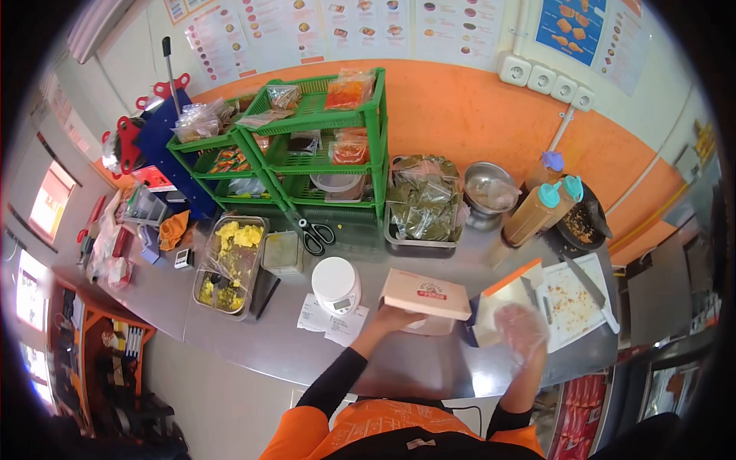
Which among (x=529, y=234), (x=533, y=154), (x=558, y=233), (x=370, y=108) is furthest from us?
(x=533, y=154)

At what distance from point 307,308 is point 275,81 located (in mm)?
586

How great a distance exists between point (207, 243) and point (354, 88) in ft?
1.97

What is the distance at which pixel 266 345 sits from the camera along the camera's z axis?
53.5 cm

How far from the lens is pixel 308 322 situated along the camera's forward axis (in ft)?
1.82

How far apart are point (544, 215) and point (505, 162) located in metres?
0.39

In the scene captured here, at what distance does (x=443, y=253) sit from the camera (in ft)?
2.16

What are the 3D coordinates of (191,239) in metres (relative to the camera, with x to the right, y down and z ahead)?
(-0.710, 0.003, 0.759)

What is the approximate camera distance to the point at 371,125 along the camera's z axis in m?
0.39

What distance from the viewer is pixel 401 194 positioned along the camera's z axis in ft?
2.12

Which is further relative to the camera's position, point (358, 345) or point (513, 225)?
point (513, 225)

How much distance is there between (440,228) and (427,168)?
7.20 inches

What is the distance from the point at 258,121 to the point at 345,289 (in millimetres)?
428

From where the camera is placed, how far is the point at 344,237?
2.177ft

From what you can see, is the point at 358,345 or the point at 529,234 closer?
the point at 358,345

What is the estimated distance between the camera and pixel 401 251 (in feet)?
2.19

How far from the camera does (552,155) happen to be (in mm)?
465

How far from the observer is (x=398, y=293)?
0.44 meters

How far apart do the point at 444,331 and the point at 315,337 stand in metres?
0.31

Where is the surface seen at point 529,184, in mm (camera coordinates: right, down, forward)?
(493, -164, 589)

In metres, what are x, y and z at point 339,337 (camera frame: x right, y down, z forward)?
(-0.069, 0.239, 0.536)

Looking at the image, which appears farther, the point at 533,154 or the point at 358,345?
the point at 533,154

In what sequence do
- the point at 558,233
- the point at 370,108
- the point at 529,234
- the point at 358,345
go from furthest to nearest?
the point at 558,233 > the point at 529,234 > the point at 358,345 > the point at 370,108
